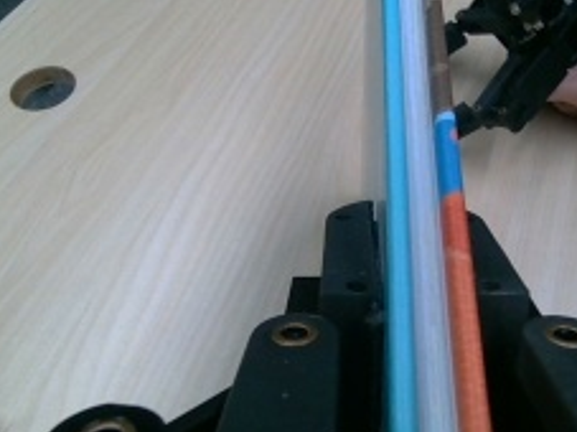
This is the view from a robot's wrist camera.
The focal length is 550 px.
**Measured from the camera, is the spot at pixel (138, 318) farther than the spot at pixel (247, 108)?**
No

**What's the range from the camera to the spot at pixel (257, 21)? Reply in plain English.**
The camera sees the spot at pixel (257, 21) at a depth of 493 millimetres.

**Depth to the spot at pixel (184, 166), please. Reply in plain English.**
The photo places the spot at pixel (184, 166) at a depth of 407 millimetres.

**Let me know how far beyond the spot at pixel (202, 240) the spot at pixel (321, 108) sits along the viewing direction. Reply in plain English.**
Depth-wise, the spot at pixel (321, 108) exceeds the spot at pixel (202, 240) by 60 millimetres.

**How far does the spot at pixel (517, 202) lie from the point of view of this shot? Reply in plain English.**
From the lens, the spot at pixel (517, 202) is about 371 millimetres away.

